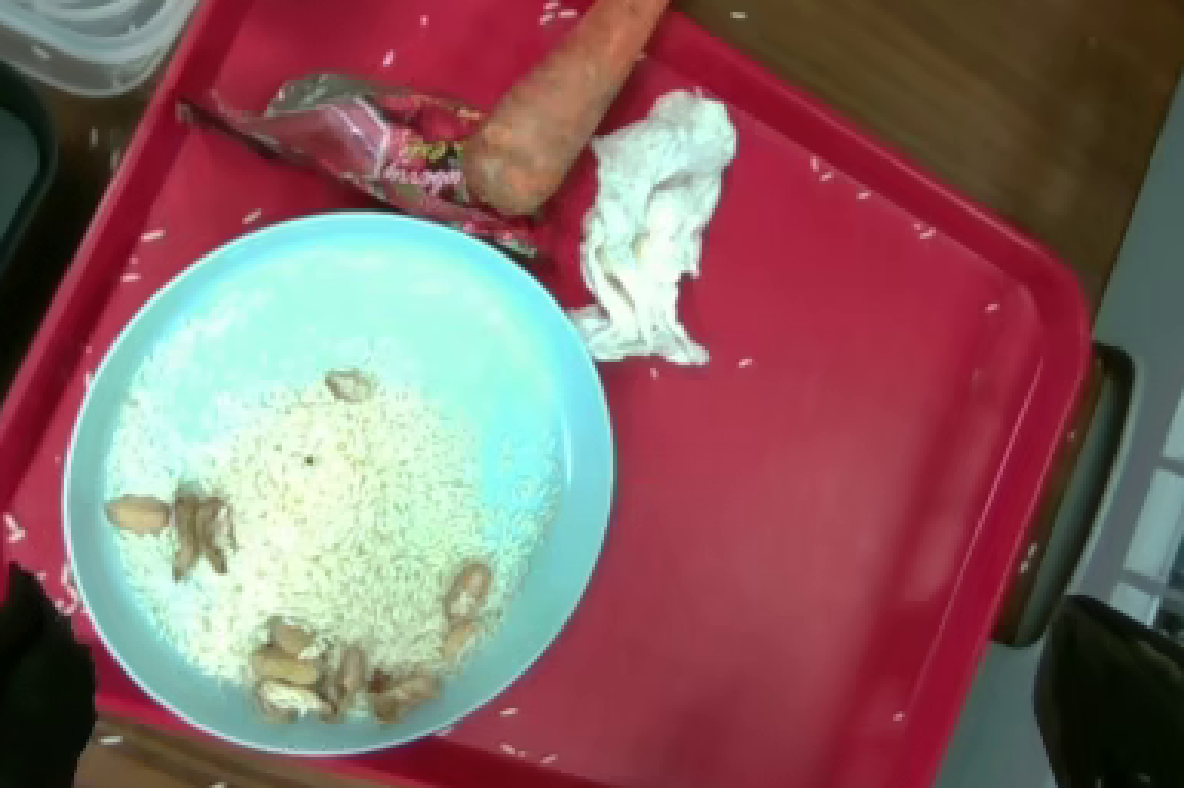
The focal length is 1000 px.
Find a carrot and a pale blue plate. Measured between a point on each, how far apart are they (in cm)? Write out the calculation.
Carrot: pixel (522, 151), depth ~ 33.5 cm
Pale blue plate: pixel (326, 283), depth ~ 34.1 cm
Difference across the image ~ 8.1 cm
Depth difference = 34.1 - 33.5 = 0.6 cm
Distance = sqrt(difference across the image**2 + depth difference**2) = sqrt(8.1**2 + 0.6**2) = 8.1 cm
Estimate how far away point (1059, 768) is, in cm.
9.2
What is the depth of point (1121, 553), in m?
0.421
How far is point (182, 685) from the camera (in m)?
0.324
